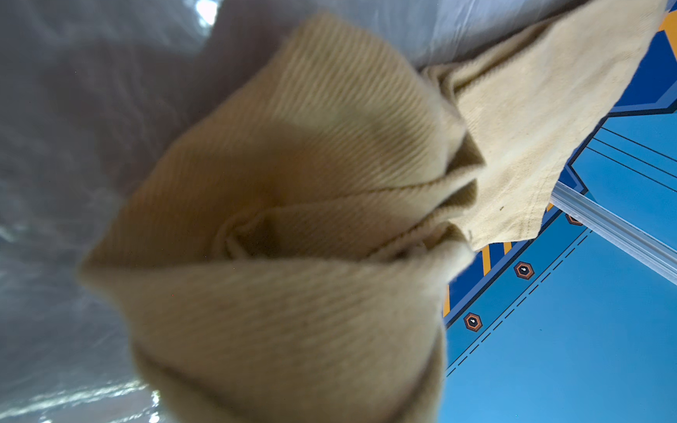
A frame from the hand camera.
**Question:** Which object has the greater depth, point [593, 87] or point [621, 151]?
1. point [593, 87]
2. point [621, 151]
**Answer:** 2

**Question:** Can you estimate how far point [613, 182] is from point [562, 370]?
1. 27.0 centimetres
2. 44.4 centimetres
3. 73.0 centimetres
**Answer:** 2

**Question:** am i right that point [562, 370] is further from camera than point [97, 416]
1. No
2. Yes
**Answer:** 2

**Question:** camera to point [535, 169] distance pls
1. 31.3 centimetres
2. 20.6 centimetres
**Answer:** 2

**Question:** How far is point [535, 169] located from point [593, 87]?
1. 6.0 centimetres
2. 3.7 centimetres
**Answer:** 1

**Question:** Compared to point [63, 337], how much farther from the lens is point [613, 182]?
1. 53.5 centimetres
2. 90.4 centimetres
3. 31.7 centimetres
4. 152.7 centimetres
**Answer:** 1

